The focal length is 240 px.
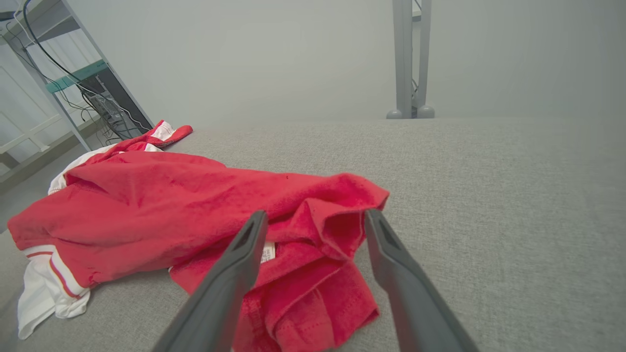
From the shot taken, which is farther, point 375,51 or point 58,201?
point 375,51

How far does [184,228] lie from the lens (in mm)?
162

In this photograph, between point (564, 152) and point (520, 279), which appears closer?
point (520, 279)

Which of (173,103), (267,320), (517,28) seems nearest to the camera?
(267,320)

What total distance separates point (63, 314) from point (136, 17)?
0.784 m

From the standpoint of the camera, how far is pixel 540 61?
43.7 centimetres

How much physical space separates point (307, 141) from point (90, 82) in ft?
4.518

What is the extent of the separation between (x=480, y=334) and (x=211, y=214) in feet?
0.555

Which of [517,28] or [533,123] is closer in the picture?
[533,123]

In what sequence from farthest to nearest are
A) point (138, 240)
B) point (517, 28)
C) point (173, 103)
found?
1. point (173, 103)
2. point (517, 28)
3. point (138, 240)

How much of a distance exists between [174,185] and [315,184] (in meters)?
0.118

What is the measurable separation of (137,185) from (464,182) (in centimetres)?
27.5

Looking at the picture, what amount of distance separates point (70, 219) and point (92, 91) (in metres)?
1.343

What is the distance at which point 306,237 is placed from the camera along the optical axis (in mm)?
124

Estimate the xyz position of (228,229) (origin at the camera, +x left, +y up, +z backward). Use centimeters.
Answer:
(5.0, -3.3, -14.4)

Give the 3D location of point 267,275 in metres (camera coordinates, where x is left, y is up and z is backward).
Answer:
(0.023, -0.051, -0.119)

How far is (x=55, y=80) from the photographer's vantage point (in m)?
1.033

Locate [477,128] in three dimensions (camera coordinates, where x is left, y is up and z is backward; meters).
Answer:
(-0.195, 0.055, -0.284)

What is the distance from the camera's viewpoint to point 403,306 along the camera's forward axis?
0.065m

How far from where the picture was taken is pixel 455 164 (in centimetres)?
23.3

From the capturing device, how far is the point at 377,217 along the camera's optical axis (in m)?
0.096

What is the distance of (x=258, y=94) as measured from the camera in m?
0.705

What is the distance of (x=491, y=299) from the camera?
0.136 m
